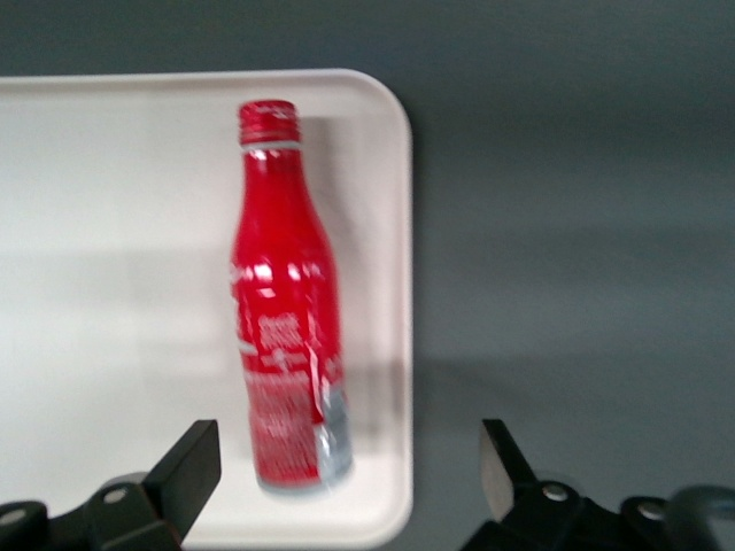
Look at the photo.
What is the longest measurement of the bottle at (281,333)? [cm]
18.1 centimeters
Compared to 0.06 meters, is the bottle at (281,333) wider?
no
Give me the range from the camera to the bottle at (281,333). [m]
0.195 meters
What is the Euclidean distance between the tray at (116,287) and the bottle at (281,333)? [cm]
11.9 centimeters
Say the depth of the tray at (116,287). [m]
0.249 meters
